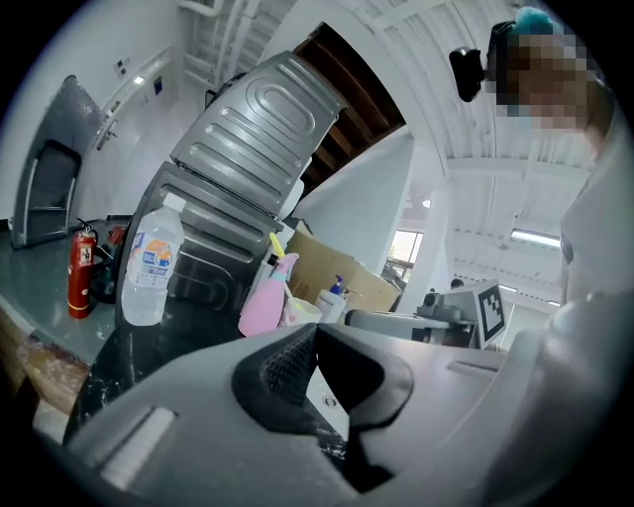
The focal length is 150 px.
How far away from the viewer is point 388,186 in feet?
4.234

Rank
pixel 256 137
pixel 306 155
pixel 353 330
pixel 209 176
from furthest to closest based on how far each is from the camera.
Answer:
pixel 306 155, pixel 256 137, pixel 209 176, pixel 353 330

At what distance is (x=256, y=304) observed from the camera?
288 millimetres

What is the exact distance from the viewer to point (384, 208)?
1243 mm

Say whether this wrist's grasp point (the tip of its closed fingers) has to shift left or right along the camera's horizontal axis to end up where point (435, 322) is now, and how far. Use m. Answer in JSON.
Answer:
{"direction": "right", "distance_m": 0.111}

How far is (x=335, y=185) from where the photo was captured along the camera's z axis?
195.9 cm

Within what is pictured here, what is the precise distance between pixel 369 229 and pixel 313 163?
122.1 cm

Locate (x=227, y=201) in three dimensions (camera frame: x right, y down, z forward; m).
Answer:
(-0.329, -0.182, 0.489)

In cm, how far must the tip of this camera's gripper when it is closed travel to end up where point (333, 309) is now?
32.2

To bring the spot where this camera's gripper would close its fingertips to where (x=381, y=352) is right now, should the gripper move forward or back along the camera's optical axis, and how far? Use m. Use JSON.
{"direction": "back", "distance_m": 0.052}

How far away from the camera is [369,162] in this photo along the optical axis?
1.617 meters

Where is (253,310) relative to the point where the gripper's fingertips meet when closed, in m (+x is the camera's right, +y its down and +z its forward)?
(-0.140, 0.071, 0.175)

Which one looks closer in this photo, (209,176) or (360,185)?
(209,176)

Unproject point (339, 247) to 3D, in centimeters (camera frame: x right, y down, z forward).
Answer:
(22.7, -3.6, 147.5)

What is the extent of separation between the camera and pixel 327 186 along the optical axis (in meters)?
2.110

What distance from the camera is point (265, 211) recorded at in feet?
1.932

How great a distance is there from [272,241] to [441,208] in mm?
2215

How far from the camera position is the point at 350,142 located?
157.3 cm

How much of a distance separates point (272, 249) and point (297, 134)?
1.837 ft

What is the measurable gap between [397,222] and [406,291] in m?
0.968

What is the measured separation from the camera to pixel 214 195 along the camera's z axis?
1.505ft

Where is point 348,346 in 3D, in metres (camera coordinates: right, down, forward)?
(0.017, 0.051, 0.071)

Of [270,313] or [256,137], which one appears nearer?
[270,313]

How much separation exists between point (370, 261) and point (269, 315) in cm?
101.8

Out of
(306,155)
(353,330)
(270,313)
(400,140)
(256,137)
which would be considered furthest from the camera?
(400,140)

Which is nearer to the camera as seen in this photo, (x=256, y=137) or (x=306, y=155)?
(x=256, y=137)

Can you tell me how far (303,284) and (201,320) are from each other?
460 millimetres
